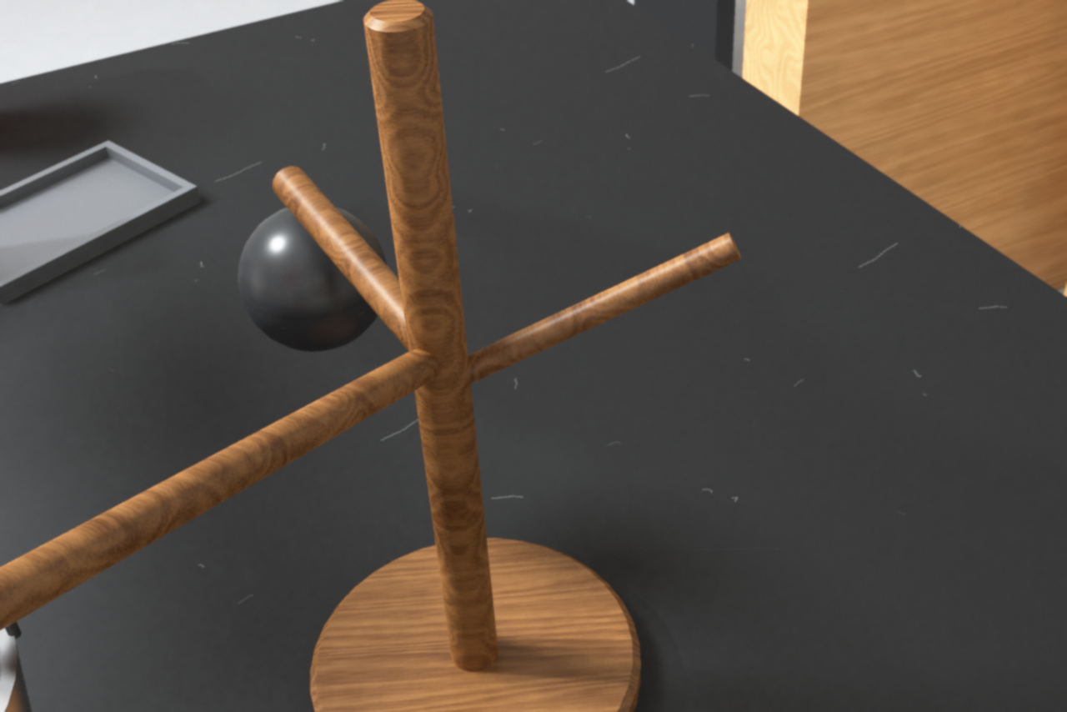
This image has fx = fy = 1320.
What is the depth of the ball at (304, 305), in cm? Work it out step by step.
Actual span ~ 5.2 cm
Opposite edges: (248, 239), (338, 346)
Span in pixels = sqrt((338 - 248)**2 + (346 - 239)**2) = 140 px
Depth = focal length * actual span / span in pixels = 1320 * 5.2 / 140 = 49.0 cm
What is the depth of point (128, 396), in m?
0.674
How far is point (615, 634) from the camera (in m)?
0.519
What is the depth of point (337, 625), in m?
0.530
